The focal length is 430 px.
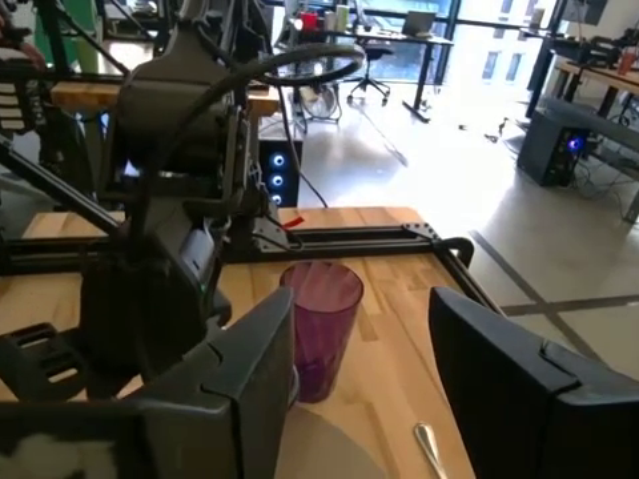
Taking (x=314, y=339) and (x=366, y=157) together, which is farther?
(x=366, y=157)

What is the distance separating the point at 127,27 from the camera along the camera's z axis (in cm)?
239.6

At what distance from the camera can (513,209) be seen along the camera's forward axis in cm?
295.0

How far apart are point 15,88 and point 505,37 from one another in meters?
4.801

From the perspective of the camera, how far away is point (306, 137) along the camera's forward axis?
374.8cm

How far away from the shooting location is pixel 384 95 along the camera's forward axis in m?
4.817

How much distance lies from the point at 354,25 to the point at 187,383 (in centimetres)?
460.5

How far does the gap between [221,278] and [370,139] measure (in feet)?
10.972

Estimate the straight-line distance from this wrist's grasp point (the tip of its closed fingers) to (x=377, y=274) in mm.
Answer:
646

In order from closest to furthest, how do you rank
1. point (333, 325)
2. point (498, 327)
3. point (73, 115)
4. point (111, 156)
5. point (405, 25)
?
point (498, 327) < point (111, 156) < point (333, 325) < point (73, 115) < point (405, 25)

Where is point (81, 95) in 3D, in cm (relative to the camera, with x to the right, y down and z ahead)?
(-79.7, -48.5, 146.0)

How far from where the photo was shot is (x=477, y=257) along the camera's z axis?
7.842ft

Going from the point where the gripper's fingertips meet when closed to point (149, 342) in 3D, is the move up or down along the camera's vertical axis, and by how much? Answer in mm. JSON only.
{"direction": "down", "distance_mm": 37}

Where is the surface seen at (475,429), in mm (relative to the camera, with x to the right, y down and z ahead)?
(30, 36, 82)

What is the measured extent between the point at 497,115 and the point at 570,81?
3.604ft

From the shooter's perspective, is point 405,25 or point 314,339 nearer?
point 314,339

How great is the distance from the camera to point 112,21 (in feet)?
7.809

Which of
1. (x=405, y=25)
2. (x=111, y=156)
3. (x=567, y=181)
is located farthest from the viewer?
(x=405, y=25)

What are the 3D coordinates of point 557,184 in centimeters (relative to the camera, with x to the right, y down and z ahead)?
(187.8, -43.6, 335.7)

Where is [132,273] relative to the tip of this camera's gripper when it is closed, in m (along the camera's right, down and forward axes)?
(-0.102, -0.001, 0.100)

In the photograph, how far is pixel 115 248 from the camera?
0.214 metres

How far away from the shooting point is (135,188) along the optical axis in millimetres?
261

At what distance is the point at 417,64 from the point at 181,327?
510.7 cm

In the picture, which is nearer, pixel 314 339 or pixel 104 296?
pixel 104 296

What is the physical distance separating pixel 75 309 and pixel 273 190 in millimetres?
1823

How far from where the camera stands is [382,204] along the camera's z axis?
2.819m

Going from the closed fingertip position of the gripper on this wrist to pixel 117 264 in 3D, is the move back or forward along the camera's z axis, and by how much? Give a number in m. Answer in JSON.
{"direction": "forward", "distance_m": 0.100}
